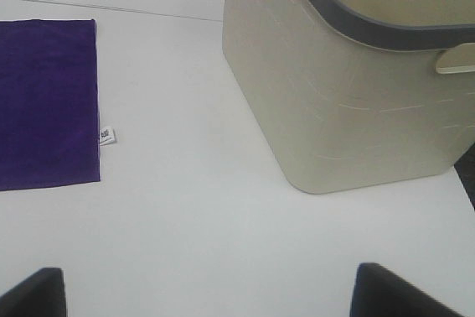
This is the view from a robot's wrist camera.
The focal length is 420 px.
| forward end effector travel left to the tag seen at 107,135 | 38cm. |
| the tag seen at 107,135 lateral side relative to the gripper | Left. |
